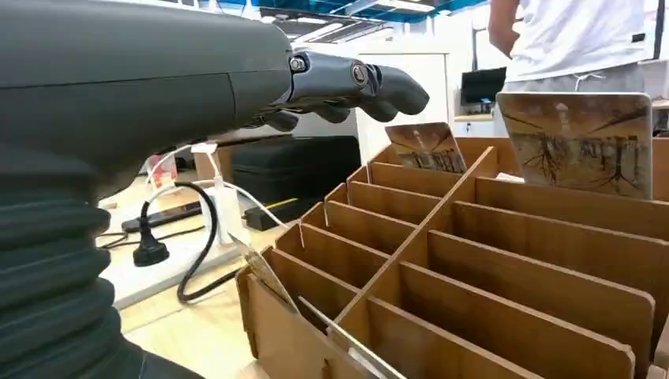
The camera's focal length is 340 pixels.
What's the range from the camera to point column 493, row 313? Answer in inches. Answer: Approximately 6.0 in
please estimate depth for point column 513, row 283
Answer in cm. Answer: Approximately 17.0 cm
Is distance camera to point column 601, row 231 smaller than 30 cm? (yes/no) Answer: Yes
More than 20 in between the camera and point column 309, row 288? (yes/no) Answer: No
